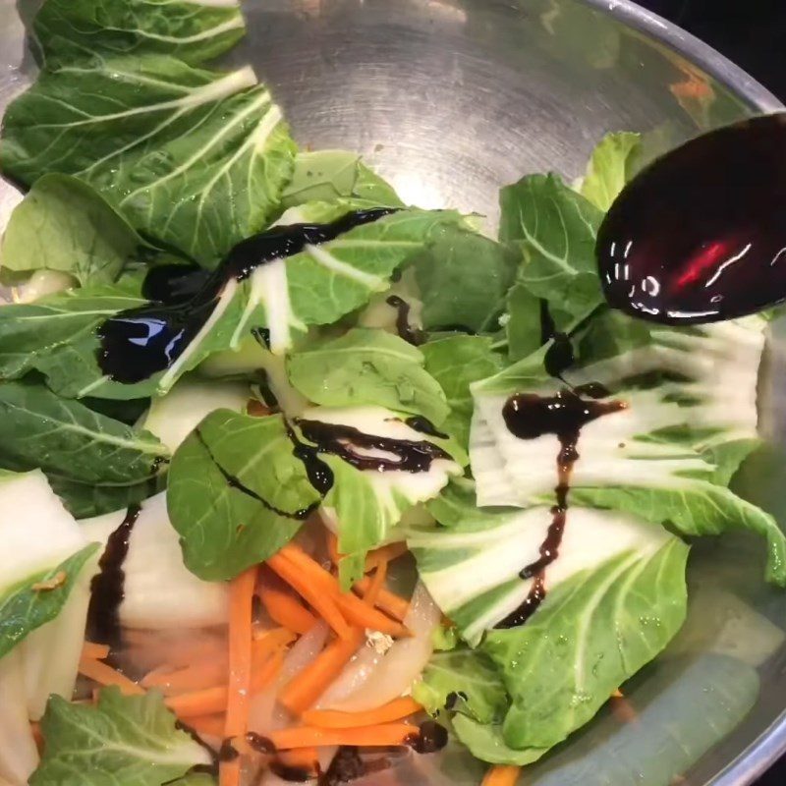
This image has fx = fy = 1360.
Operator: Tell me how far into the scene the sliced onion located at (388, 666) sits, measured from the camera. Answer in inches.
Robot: 16.4
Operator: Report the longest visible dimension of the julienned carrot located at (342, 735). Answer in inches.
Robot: 1.7
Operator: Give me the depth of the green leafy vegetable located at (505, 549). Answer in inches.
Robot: 16.1
